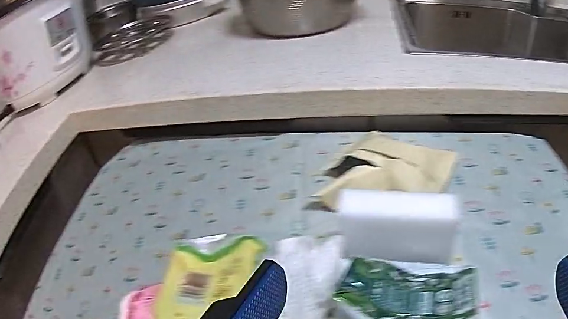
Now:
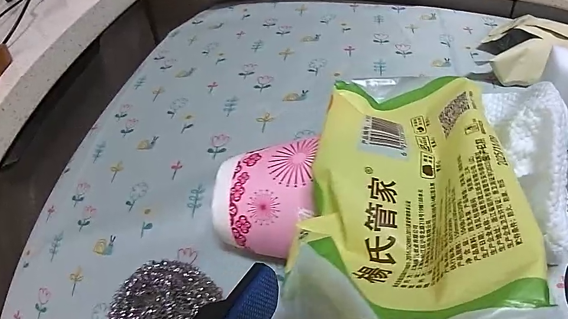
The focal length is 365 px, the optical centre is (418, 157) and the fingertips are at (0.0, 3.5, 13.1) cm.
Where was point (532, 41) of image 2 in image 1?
[359, 169]
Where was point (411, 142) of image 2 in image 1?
[210, 292]
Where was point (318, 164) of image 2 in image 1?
[156, 308]
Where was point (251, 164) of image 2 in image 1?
[138, 299]
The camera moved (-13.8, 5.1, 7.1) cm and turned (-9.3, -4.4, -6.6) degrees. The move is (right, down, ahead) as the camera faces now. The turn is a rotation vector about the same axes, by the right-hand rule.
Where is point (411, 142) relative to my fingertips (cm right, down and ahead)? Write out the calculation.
In image 1: (210, 292)
Lens distortion: too large to triangulate
Depth by eye ≈ 16.4 cm
Right of the camera = (x - centre x) × depth / focal length = (411 - 418) × 16.4 / 365 = -0.3 cm
Down from the camera = (y - centre y) × depth / focal length = (142 - 157) × 16.4 / 365 = -0.7 cm
From the fingertips = (right, down, depth) - fingertips = (-0.3, -0.7, 16.4) - (0.0, 3.5, 13.1) = (-0.3, -4.2, 3.3) cm
Would the fingertips close on that exact spot? no
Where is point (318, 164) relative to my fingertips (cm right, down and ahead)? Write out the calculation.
In image 1: (156, 308)
Lens distortion: too large to triangulate
Depth by eye ≈ 14.8 cm
Right of the camera = (x - centre x) × depth / focal length = (318 - 418) × 14.8 / 365 = -4.1 cm
Down from the camera = (y - centre y) × depth / focal length = (164 - 157) × 14.8 / 365 = 0.3 cm
From the fingertips = (right, down, depth) - fingertips = (-4.1, 0.3, 14.8) - (0.0, 3.5, 13.1) = (-4.1, -3.2, 1.7) cm
Would the fingertips close on that exact spot? no
